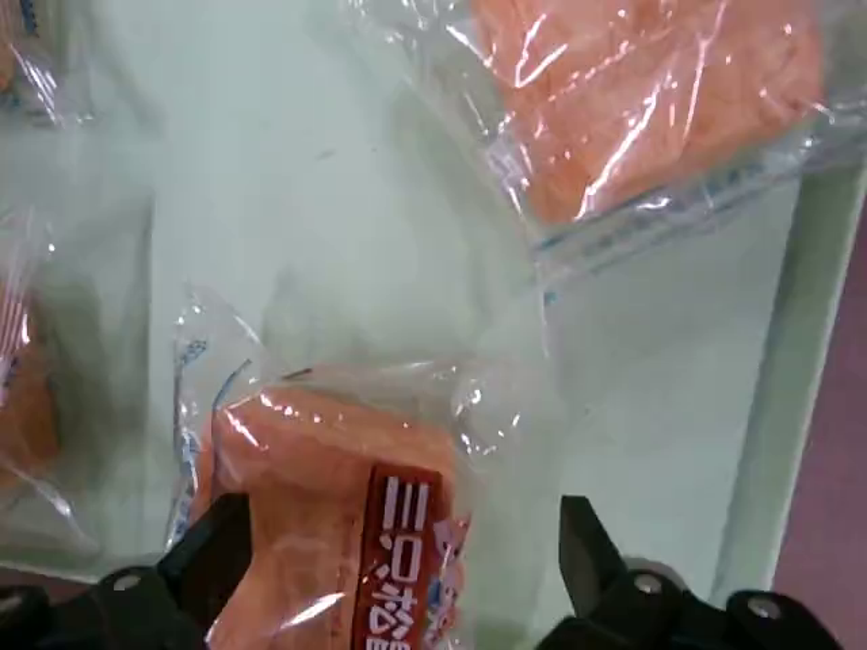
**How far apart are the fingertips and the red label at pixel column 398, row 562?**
2.1 centimetres

